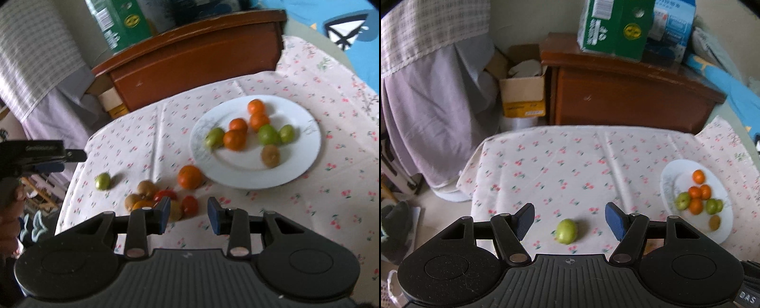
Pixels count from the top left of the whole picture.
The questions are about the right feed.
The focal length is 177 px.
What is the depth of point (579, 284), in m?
0.05
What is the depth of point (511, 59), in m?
0.60
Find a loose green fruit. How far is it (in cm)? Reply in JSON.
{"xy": [567, 231], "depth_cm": 21.2}
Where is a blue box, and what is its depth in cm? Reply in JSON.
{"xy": [669, 28], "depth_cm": 37.0}
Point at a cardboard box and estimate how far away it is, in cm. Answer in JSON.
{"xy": [522, 94], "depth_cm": 44.7}
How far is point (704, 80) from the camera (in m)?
0.34
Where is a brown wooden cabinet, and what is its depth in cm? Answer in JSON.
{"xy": [630, 99], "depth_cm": 35.2}
